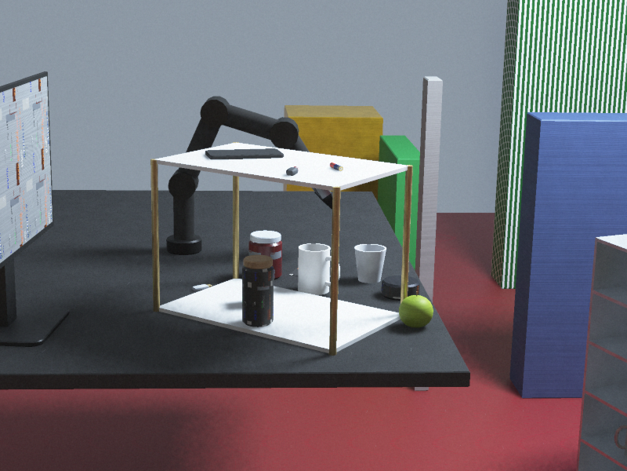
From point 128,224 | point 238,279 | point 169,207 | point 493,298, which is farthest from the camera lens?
point 493,298

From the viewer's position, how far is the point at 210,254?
279.3 cm

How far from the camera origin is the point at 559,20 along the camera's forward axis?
5.146 metres

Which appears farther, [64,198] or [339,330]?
[64,198]

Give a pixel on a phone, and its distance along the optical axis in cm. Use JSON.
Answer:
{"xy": [244, 154], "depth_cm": 230.0}

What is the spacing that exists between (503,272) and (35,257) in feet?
10.305

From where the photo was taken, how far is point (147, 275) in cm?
260.0

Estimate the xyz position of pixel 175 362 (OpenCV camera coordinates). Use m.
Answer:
(-0.255, 0.234, 2.056)

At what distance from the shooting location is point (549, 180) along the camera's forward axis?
3899 millimetres

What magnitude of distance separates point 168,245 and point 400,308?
2.517 ft

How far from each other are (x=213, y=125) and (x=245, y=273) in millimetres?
615

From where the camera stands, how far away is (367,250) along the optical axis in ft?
8.577

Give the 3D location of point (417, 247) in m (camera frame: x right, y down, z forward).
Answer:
(0.381, 0.045, 4.088)

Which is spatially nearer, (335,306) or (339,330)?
(335,306)

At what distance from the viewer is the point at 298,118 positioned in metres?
5.499

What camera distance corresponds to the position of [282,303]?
7.829ft

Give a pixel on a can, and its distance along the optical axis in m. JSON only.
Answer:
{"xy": [394, 287], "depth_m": 2.441}

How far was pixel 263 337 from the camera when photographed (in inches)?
86.57

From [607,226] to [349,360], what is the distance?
212.7 cm
